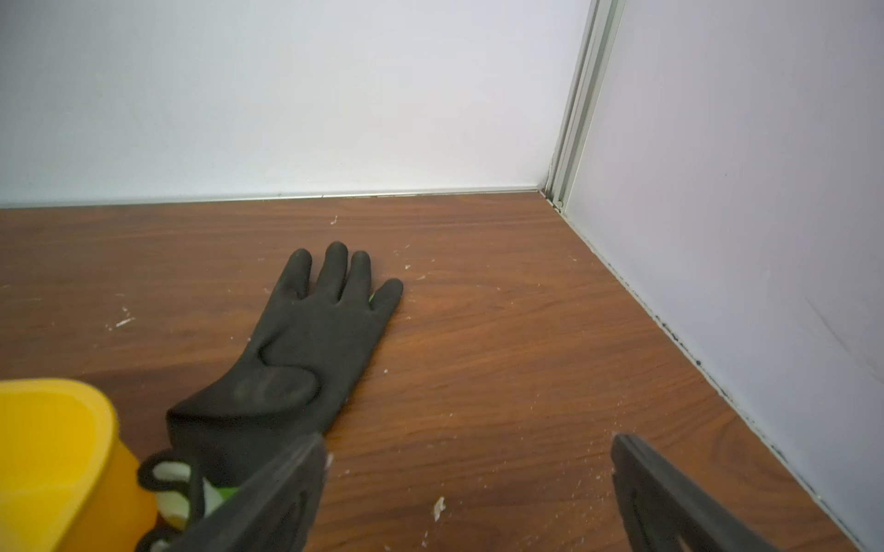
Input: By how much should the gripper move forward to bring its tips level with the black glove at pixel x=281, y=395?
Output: 75 mm
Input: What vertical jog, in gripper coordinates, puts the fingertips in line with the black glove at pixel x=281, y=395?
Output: 56 mm down
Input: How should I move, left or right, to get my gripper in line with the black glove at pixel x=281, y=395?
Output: Left
